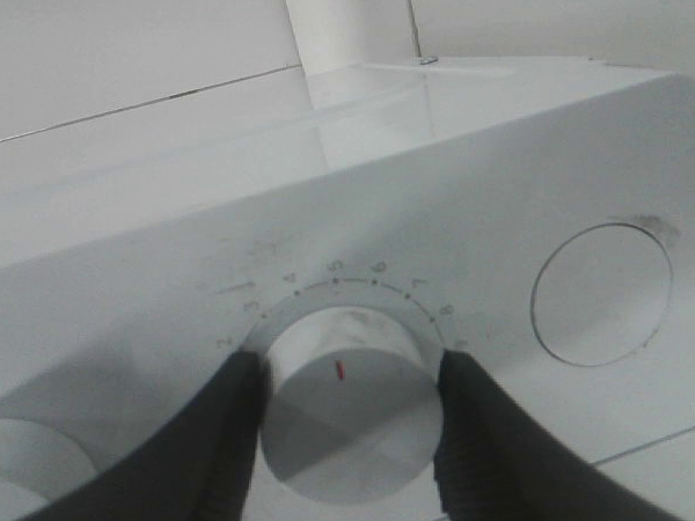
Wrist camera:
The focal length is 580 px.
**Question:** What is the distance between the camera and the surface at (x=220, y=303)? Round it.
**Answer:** approx. 12 cm

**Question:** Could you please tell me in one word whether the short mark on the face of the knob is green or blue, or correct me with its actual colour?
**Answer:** Red

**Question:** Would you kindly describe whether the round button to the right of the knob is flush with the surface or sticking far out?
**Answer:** The round button looks roughly flush with the surface around it.

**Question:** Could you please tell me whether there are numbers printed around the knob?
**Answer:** Yes, there are.

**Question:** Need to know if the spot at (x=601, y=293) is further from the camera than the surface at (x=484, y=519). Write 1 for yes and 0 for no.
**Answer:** 1

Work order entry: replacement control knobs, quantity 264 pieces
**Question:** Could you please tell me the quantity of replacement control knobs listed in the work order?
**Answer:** 264 pieces

